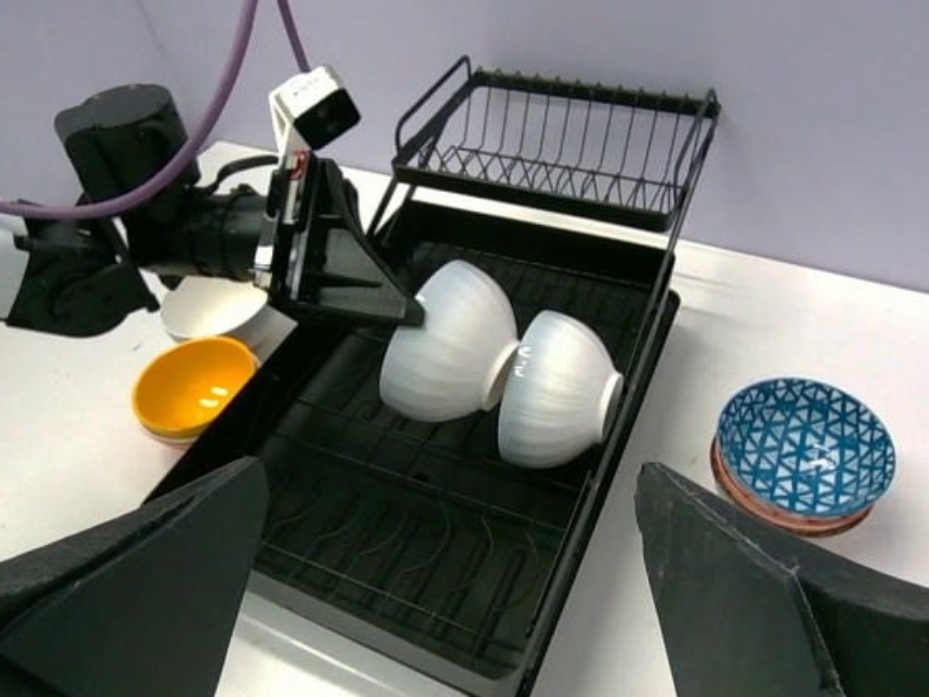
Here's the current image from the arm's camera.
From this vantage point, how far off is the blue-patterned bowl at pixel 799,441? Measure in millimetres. about 510 mm
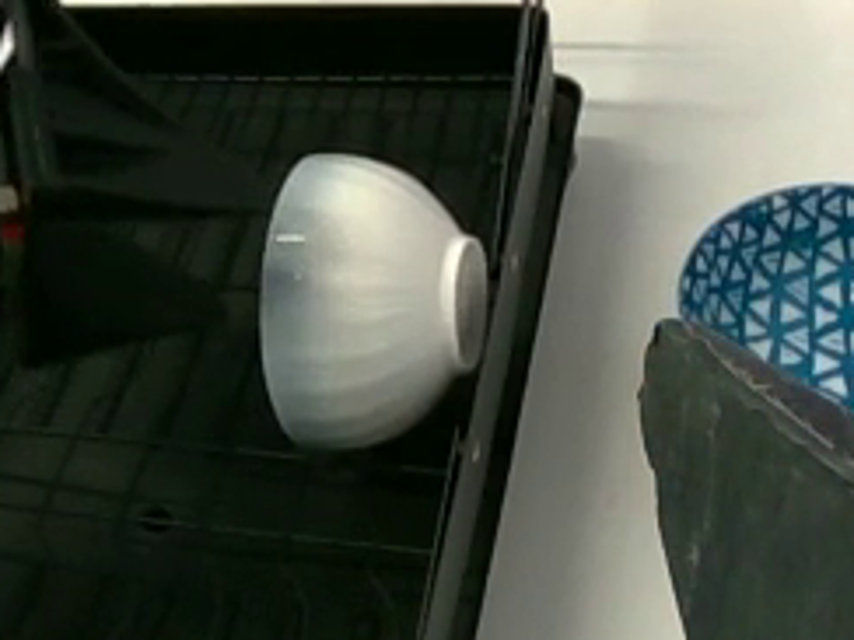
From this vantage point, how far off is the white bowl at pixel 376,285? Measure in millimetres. about 508 mm
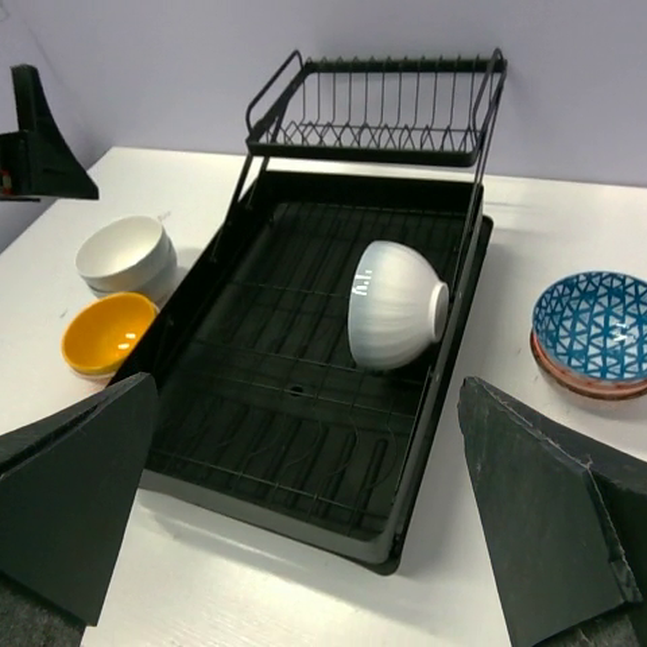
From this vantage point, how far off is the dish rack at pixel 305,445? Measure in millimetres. about 505 mm
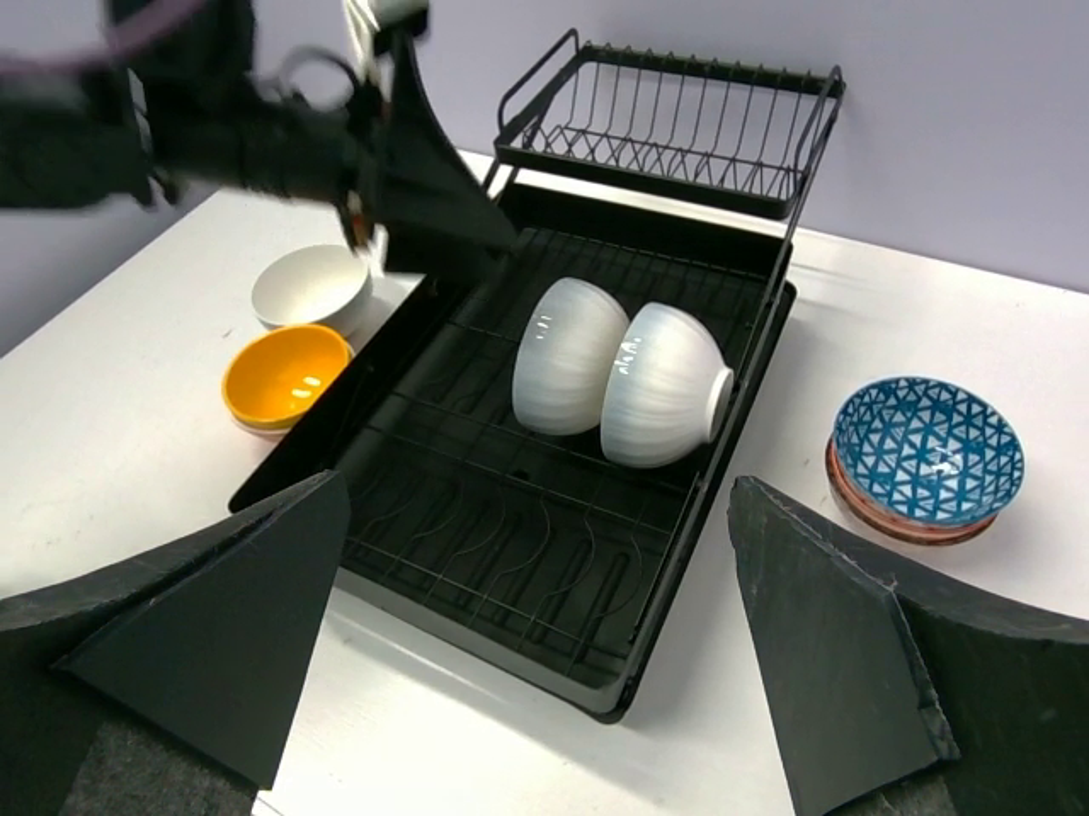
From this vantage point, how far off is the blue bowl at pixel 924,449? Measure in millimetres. about 495 mm
